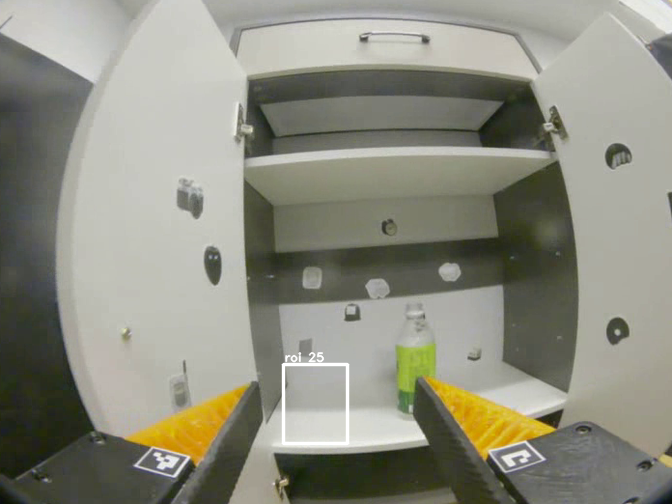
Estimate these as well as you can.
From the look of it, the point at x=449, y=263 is 0.61 meters from the camera.
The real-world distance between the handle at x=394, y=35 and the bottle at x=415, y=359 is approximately 0.56 meters.
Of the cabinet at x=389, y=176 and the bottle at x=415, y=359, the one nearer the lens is the bottle.
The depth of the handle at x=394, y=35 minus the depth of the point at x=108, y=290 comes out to 0.24 meters.
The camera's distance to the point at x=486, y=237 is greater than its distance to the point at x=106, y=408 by 0.51 meters.
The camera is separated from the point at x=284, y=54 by 0.37 meters.
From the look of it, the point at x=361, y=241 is 0.62 meters from the camera.
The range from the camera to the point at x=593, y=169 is 0.28 meters.
